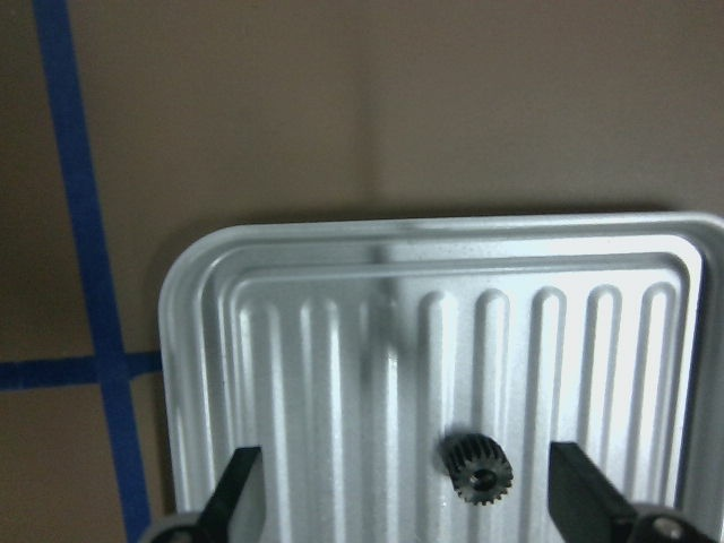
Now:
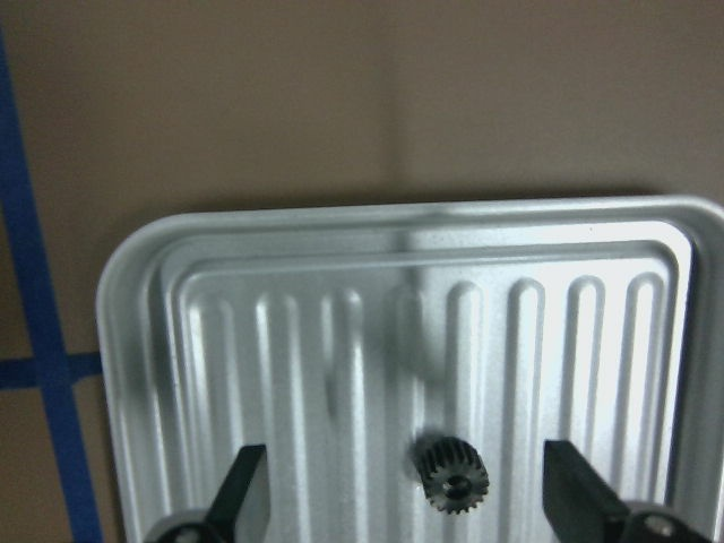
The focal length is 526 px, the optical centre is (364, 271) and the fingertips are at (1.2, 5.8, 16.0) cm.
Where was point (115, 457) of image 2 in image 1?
[171, 449]
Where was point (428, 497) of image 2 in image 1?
[456, 489]
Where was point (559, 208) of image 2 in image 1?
[579, 222]
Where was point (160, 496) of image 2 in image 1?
[207, 484]
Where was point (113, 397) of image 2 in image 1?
[170, 394]
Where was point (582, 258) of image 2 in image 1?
[600, 268]
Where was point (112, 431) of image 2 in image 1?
[169, 424]
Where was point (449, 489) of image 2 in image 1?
[476, 482]
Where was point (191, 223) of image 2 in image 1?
[246, 234]
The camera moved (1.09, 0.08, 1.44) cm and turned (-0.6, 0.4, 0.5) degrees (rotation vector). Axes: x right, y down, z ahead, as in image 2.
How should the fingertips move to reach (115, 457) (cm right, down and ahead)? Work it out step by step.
Same point in image 1: (171, 449)
Lens distortion: small
With the camera's turn undone = (171, 449) rotated by (0.6, -0.4, -0.5) degrees = (169, 445)
Disparity in x = 169 - 115 = 54 px
Pixels from centre = 169 - 364 = -195 px
Depth = (focal length · move right - pixels from centre · move ahead) / disparity = (526 · 1.09 - (-195) · 1.44) / 54 = (573.34 - (-280.8)) / 54 = 854.14 / 54 = 15.8 cm
Right of the camera = (x - centre x) · depth / focal length = (115 - 364) · 15.8 / 526 = -7.5 cm
Down from the camera = (y - centre y) · depth / focal length = (457 - 271) · 15.8 / 526 = 5.6 cm
From the fingertips = (right, down, depth) - fingertips = (-7.5, 5.6, 15.8) - (1.2, 5.8, 16.0) = (-8.7, -0.2, -0.2) cm
Between the fingers? no
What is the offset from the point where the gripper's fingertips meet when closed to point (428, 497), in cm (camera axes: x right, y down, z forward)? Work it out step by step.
Same point in image 1: (456, 489)
Lens distortion: small
With the camera's turn undone = (456, 489) rotated by (0.6, -0.4, -0.5) degrees = (454, 482)
Disparity in x = 454 - 428 = 26 px
Pixels from centre = 454 - 364 = 90 px
Depth = (focal length · move right - pixels from centre · move ahead) / disparity = (526 · 1.09 - 90 · 1.44) / 26 = (573.34 - 129.6) / 26 = 443.74 / 26 = 17.1 cm
Right of the camera = (x - centre x) · depth / focal length = (428 - 364) · 17.1 / 526 = 2.1 cm
Down from the camera = (y - centre y) · depth / focal length = (497 - 271) · 17.1 / 526 = 7.3 cm
From the fingertips = (right, down, depth) - fingertips = (2.1, 7.3, 17.1) - (1.2, 5.8, 16.0) = (0.9, 1.5, 1.1) cm
Between the fingers? maybe
